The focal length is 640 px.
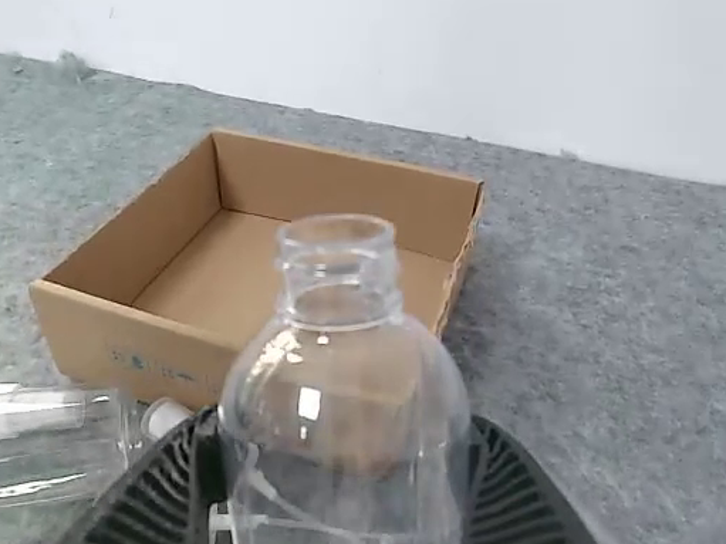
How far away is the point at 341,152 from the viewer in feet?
1.16

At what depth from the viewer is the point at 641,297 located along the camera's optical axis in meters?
0.34

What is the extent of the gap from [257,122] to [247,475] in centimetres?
42.0

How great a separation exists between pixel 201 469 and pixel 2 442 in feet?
0.63

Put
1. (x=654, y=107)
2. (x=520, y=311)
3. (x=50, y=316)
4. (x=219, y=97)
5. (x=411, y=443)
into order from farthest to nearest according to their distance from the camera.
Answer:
(x=219, y=97), (x=654, y=107), (x=520, y=311), (x=50, y=316), (x=411, y=443)

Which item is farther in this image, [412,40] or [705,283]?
[412,40]

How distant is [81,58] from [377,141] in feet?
0.91

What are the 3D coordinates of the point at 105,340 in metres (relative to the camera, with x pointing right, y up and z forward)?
(-0.106, -0.028, 0.263)

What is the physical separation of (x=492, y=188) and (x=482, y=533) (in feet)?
1.16

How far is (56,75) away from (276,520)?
53.8 centimetres

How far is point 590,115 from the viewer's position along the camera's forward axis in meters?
0.44

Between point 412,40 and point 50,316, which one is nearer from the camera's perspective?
point 50,316

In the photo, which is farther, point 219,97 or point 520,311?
point 219,97

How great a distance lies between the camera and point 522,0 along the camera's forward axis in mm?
415

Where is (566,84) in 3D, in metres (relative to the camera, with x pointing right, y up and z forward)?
(0.136, 0.125, 0.436)

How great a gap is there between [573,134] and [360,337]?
0.39 meters

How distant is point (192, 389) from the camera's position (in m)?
0.26

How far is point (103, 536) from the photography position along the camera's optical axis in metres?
0.09

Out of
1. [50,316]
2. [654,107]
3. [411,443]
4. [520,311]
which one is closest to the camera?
[411,443]

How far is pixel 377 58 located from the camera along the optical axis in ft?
1.54

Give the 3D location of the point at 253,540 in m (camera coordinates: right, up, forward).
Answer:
(-0.020, -0.049, 0.114)

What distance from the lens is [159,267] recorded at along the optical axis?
0.35 m

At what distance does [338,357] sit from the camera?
106mm
